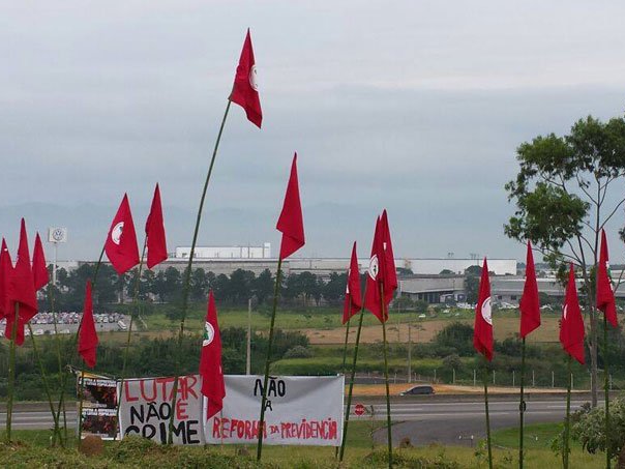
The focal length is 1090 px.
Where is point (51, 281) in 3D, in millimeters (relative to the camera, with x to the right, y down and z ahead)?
(-4465, 796, 18733)

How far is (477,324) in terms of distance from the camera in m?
14.2

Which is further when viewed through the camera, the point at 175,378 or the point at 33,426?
the point at 33,426

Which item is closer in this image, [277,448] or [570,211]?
[277,448]

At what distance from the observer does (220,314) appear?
61.8m

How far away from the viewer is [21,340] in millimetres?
16152

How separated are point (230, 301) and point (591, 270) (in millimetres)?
36263

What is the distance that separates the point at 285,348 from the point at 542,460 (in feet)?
90.7

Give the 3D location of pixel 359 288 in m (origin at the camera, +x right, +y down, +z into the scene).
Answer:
(0.67, 0.77, 15.55)

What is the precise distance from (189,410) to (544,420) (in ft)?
59.9

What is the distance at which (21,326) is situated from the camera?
1542 cm

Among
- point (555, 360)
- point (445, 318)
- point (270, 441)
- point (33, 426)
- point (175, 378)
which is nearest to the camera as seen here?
point (175, 378)

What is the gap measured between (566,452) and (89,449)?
638 centimetres

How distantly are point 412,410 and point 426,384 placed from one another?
352 inches

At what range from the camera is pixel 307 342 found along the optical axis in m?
50.0

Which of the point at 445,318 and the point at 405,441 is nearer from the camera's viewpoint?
the point at 405,441

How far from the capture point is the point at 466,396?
3918 cm

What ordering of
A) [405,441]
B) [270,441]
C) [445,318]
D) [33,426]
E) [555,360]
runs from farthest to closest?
[445,318]
[555,360]
[33,426]
[405,441]
[270,441]

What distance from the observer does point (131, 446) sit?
546 inches

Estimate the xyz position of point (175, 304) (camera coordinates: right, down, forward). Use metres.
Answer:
(-8.66, 4.44, 69.12)

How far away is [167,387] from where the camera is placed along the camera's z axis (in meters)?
17.0

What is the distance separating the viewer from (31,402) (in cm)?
3641

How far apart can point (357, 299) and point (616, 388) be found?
27237mm
